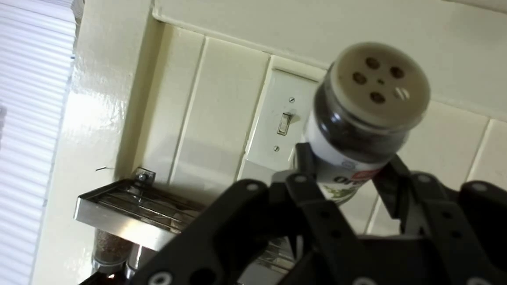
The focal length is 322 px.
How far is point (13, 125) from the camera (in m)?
0.486
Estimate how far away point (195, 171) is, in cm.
37.7
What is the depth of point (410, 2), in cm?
32.0
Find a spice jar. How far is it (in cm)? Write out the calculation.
Position in the image: (362, 133)
Opposite edges: (317, 89), (398, 149)
Size in the image = √((398 − 317)² + (149 − 89)²) = 101 px
Real size ≈ 4.1 cm
Distance = focal length × real size / size in the image = 322 × 4.1 / 101 = 13.1 cm
